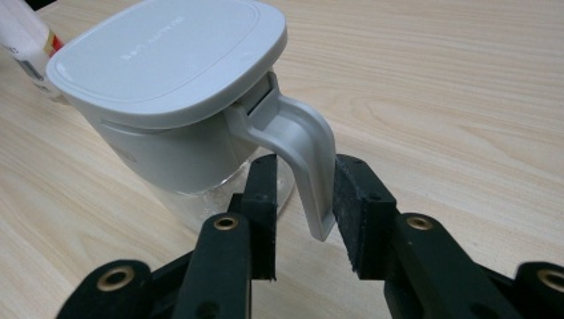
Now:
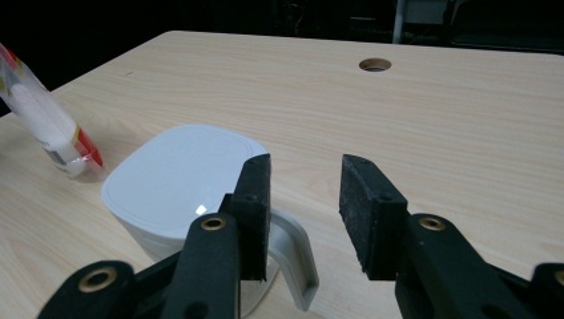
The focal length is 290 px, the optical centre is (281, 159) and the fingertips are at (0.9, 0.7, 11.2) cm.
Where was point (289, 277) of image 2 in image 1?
[307, 196]
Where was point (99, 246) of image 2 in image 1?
[86, 171]
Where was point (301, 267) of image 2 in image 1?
[321, 187]
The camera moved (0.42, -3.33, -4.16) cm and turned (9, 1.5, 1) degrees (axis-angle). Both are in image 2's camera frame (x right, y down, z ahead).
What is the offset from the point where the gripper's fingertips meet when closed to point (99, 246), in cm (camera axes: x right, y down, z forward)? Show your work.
In image 1: (86, 171)
Lens distortion: small
Without the rotation = (86, 171) rotated by (-9, -1.5, -1) degrees = (71, 222)
Disparity in x = 71 - 99 = -28 px
Pixels from centre = 71 - 281 = -210 px
Depth = (focal length * move right - pixels from centre * move ahead) / disparity = (290 * 0.42 - (-210) * (-4.16)) / (-28) = (121.8 - 873.6) / (-28) = -751.8 / (-28) = 26.8 cm
Right of the camera: about -17.0 cm
Down from the camera: about 8.2 cm
Offset = (right, down, depth) - fingertips = (-17.0, 8.2, 26.8) - (0.9, 0.7, 11.2) = (-17.9, 7.5, 15.6) cm
Between the fingers? no
